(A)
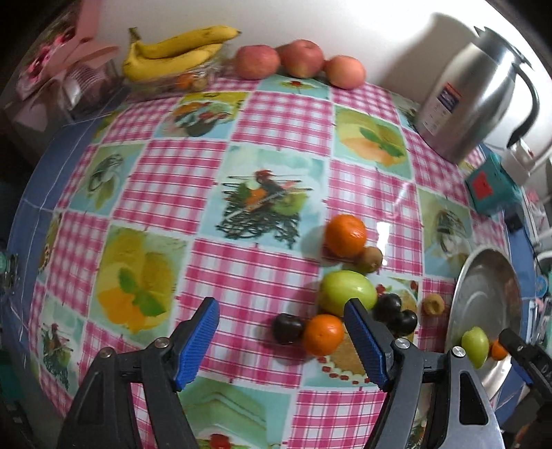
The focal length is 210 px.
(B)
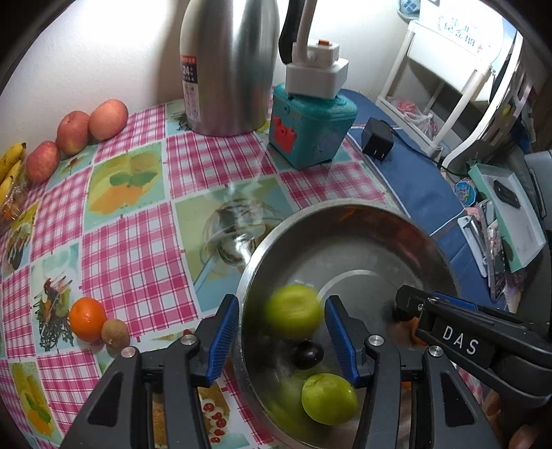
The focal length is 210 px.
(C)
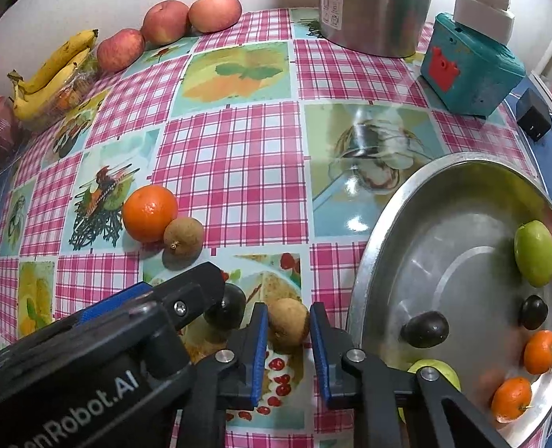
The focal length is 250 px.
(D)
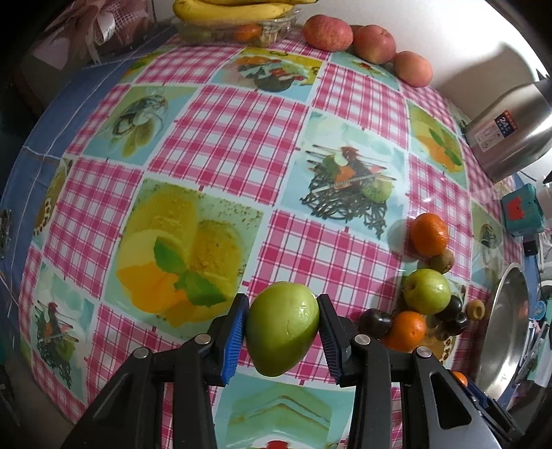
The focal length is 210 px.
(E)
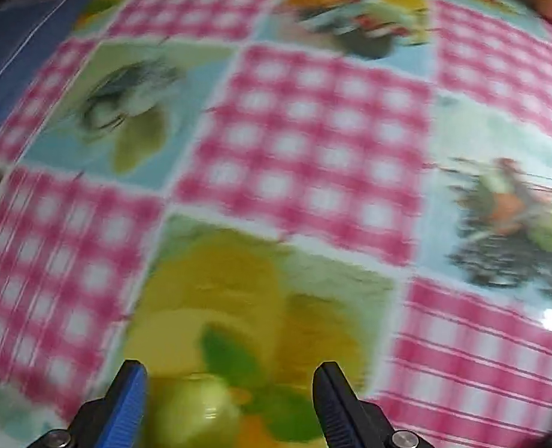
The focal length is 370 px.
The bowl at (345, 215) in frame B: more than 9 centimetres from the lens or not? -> Yep.
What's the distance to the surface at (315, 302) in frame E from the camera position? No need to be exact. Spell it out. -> Sixteen centimetres.
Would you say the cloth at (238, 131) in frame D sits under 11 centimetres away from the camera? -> Nope.
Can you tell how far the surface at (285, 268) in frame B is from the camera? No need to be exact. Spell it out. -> Seventeen centimetres.
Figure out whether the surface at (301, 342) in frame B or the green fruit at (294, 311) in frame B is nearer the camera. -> The green fruit at (294, 311) in frame B.
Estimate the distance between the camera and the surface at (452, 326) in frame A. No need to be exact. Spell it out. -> Fifteen centimetres.
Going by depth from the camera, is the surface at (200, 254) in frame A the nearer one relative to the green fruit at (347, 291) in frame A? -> Nope.
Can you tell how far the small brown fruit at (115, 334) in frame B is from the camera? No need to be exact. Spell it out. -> Twelve centimetres.
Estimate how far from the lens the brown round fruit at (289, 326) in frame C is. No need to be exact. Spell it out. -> Twelve centimetres.
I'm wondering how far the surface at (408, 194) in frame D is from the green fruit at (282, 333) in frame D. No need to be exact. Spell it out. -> Nineteen centimetres.
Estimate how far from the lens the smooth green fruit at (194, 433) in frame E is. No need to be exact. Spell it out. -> Eleven centimetres.
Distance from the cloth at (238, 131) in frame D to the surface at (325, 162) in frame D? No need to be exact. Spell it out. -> Nine centimetres.
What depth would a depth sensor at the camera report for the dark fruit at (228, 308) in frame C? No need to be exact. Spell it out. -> Twelve centimetres.
